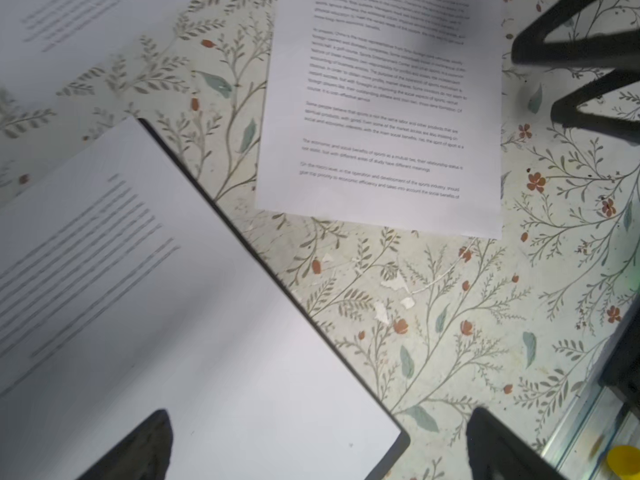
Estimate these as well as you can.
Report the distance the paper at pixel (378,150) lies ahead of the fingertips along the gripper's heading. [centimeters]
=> Approximately 20.2 centimeters.
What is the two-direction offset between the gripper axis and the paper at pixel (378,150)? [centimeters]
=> 5.5 centimeters to the right; 4.8 centimeters up.
